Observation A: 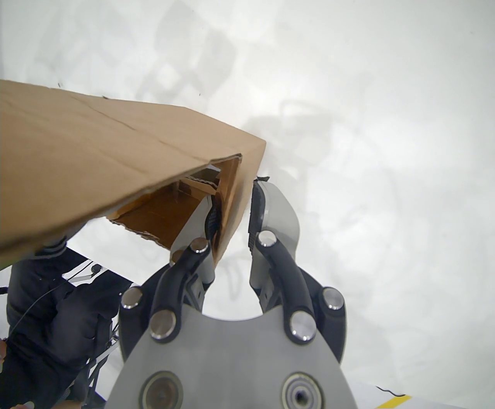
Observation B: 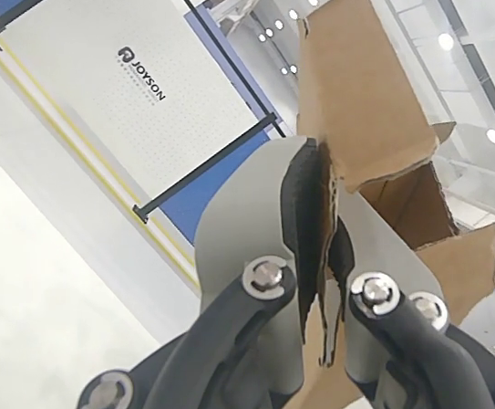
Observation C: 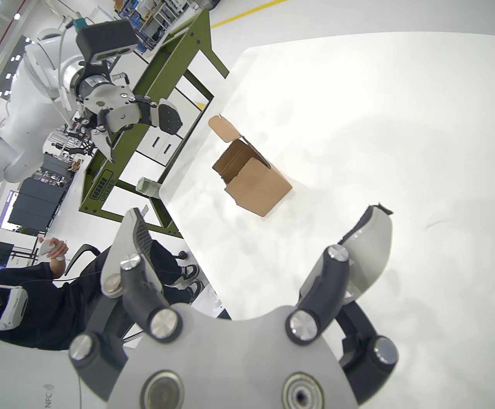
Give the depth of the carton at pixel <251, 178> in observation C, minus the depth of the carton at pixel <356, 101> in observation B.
0.181 m

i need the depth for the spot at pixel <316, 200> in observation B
roughly 0.121 m

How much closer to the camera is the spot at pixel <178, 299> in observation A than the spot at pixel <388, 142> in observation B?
0.033 m

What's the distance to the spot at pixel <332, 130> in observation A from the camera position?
roughly 0.140 m

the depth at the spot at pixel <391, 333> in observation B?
roughly 0.079 m

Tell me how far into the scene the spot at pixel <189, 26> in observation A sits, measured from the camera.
roughly 0.138 m

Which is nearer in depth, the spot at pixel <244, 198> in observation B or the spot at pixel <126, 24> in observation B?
the spot at pixel <244, 198> in observation B

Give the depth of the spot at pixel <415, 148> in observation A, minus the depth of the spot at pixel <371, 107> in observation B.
0.025 m

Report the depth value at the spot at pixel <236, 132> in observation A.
roughly 0.142 m

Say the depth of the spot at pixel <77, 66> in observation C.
roughly 0.268 m

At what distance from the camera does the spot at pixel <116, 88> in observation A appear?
roughly 0.174 m

